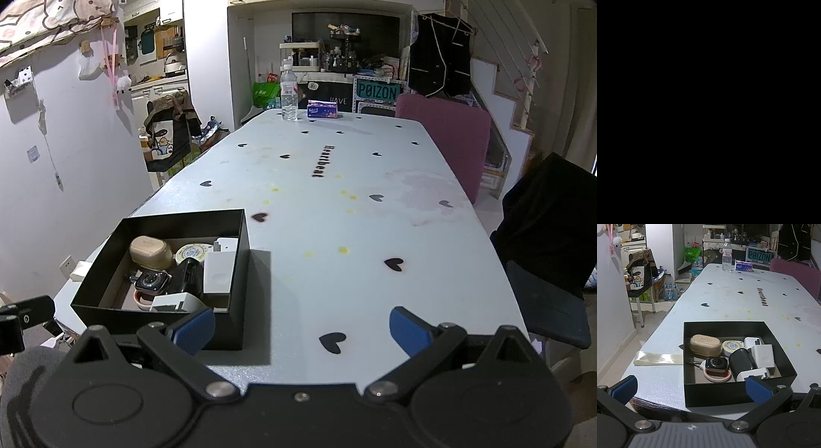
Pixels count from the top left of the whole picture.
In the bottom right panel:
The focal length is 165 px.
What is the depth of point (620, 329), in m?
1.394
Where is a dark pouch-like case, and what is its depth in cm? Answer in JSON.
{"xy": [741, 361], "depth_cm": 31.3}
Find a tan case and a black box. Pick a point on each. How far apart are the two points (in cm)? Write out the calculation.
Tan case: at (705, 345), depth ~ 34.8 cm
Black box: at (736, 394), depth ~ 25.4 cm
Gap in the image plane ~ 9.0 cm
Depth gap = 34.8 - 25.4 = 9.4 cm
Total distance = sqrt(gap in the image plane**2 + depth gap**2) = sqrt(9.0**2 + 9.4**2) = 13.0 cm
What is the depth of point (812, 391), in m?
0.075
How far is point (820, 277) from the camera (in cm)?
150.4
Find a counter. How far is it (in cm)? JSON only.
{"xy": [736, 301], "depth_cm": 62.1}
